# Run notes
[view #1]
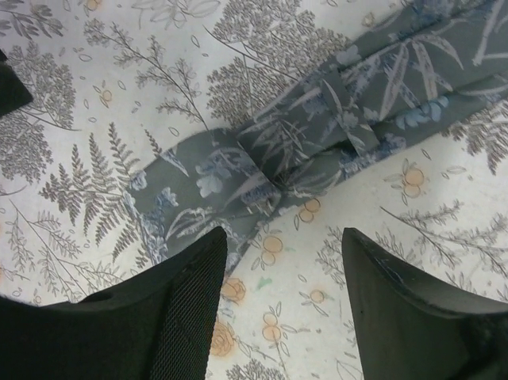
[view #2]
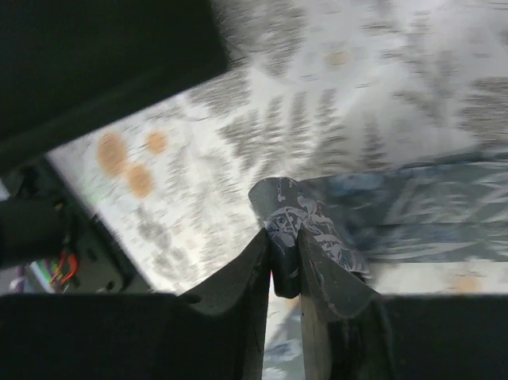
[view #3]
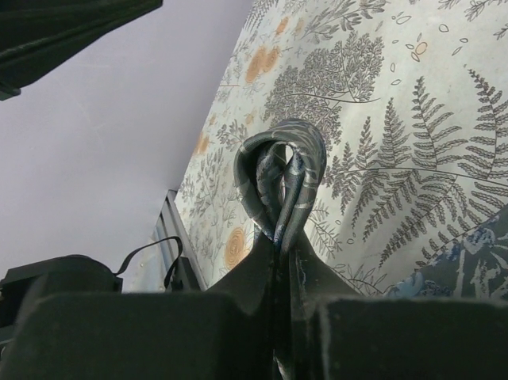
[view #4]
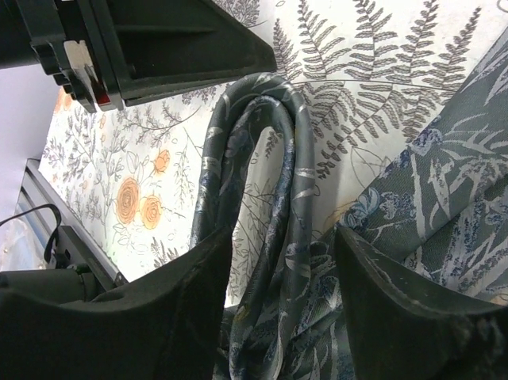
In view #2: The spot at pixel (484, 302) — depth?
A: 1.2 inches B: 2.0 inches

A

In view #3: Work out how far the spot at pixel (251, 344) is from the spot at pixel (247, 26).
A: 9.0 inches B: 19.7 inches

B

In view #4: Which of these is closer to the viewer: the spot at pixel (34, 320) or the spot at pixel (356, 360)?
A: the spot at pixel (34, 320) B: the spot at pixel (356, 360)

A

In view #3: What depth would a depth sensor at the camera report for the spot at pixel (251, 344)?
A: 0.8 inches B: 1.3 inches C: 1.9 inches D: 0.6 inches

C

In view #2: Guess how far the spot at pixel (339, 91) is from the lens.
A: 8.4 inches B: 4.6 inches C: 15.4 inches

A

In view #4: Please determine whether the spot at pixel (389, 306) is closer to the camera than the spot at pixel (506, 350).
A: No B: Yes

A

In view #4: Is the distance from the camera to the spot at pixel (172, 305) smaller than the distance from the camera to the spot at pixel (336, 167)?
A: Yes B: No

A

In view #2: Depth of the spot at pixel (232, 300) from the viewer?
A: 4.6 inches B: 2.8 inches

B

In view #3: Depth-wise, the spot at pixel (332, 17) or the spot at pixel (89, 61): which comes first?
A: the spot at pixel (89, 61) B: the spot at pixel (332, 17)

B

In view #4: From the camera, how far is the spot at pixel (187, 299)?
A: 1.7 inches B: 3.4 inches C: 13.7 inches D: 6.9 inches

B

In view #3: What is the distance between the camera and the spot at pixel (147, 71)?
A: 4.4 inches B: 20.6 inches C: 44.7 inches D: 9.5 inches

B

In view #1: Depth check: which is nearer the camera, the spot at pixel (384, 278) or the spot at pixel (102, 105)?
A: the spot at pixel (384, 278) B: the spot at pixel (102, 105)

A

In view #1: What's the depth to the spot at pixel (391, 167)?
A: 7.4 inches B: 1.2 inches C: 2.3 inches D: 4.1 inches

A

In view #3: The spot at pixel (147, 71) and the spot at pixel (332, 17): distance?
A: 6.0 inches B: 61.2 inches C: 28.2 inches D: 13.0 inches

D

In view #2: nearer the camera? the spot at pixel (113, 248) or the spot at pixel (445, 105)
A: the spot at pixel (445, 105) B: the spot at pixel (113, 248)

A

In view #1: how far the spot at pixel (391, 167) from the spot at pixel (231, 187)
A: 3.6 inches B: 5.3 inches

A

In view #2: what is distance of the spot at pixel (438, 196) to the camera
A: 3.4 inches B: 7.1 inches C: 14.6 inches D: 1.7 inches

B

